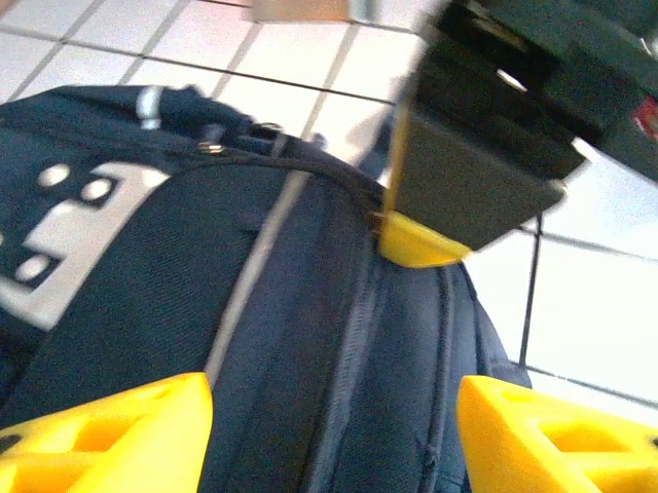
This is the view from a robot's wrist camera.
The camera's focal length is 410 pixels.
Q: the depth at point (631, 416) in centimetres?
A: Looks like 24.2cm.
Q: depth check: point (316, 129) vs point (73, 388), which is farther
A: Point (316, 129) is further.
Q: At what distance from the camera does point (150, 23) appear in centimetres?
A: About 44.1cm from the camera.
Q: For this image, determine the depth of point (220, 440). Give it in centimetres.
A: 17.3cm from the camera.
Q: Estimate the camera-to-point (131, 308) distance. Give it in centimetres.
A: Approximately 20.6cm.
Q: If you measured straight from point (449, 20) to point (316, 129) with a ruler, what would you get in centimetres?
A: My estimate is 25.1cm.
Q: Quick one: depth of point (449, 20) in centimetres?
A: I'd estimate 11.3cm.
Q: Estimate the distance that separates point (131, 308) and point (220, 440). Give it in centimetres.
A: My estimate is 8.2cm.
